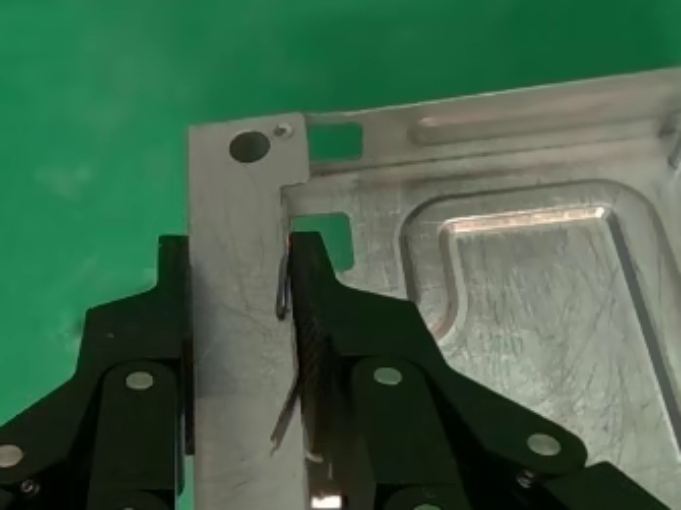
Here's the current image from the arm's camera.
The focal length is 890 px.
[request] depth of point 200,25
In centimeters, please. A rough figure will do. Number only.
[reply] 25
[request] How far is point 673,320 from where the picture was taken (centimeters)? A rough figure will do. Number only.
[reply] 19
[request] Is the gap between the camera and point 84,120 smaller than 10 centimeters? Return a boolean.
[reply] False
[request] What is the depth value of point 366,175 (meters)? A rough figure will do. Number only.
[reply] 0.21
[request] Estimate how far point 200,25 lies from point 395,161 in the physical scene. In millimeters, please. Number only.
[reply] 83
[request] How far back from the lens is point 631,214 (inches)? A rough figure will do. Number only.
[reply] 8
